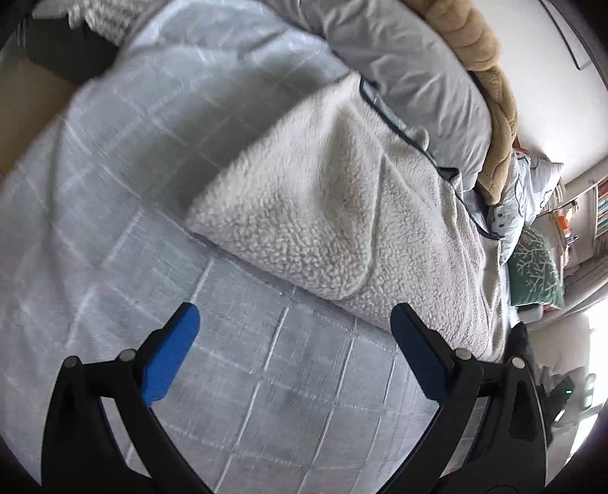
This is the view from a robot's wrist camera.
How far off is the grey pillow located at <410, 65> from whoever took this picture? 305 mm
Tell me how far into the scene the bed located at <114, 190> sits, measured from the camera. 141 mm
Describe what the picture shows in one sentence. A pale fleece item with dark trim lies on a grey quilted bed cover near some pillows, with two black gripper fingers with blue pads reaching in from the bottom of the view.
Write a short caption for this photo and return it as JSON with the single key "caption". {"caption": "A fleecy, light-coloured garment lying on a grey quilted bedspread, seen from above a gripper"}
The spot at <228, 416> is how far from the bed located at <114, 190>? 187 mm
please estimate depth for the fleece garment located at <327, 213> 181 mm
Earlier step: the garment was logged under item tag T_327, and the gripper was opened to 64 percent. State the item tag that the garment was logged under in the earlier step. The garment was logged under item tag T_327.
